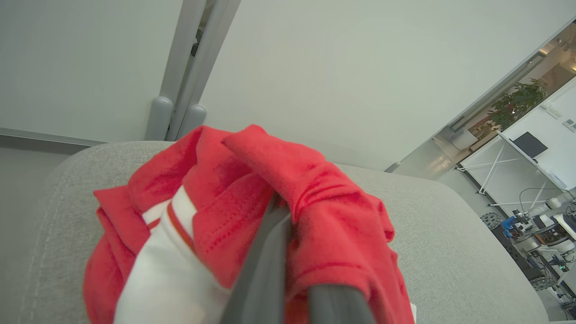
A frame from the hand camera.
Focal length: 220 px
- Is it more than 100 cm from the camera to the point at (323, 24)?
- no
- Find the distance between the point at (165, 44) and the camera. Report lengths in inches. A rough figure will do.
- roughly 14 in
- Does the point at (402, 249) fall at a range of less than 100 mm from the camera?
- no
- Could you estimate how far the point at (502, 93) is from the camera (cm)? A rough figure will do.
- roughly 270 cm
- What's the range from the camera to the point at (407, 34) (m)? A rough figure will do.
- roughly 0.49 m
